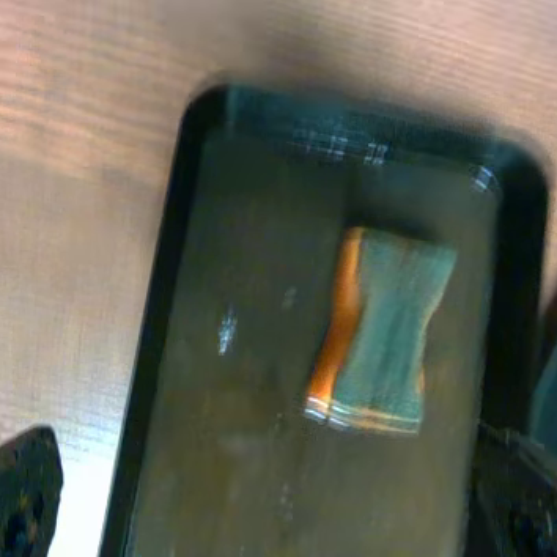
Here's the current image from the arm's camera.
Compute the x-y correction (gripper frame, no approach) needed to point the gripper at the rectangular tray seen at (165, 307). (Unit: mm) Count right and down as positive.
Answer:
(-54, 58)
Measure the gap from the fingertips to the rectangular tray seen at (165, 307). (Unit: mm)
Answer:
175
